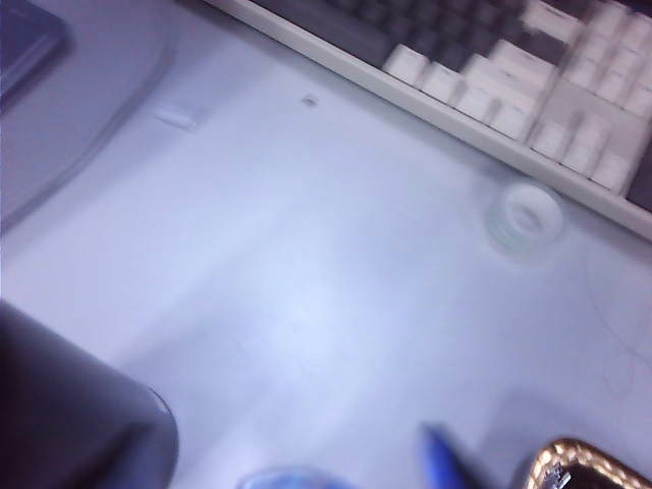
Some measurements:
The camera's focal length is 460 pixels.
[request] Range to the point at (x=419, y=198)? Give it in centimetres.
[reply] 29.6 centimetres
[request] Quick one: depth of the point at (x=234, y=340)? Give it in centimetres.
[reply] 24.6 centimetres
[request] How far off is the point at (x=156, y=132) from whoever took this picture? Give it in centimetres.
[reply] 28.9 centimetres
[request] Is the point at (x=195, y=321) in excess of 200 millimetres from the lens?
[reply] yes
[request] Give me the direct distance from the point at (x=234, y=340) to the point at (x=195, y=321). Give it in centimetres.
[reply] 2.4 centimetres
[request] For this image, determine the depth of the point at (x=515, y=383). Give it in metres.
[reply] 0.256 metres
